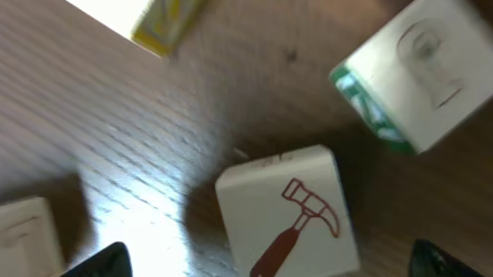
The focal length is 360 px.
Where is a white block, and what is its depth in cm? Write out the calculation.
Pixel: (280, 194)
Endpoints: (229, 233), (345, 205)
Size in pixels = √((345 − 229)² + (233 − 205)²) = 119 px
Real size ≈ 3.0 cm
Distance = focal length × real size ÷ size in pixels = 360 × 3.0 ÷ 119 = 9.1 cm
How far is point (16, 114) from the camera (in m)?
0.121
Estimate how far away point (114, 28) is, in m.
0.089
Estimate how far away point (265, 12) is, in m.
0.115
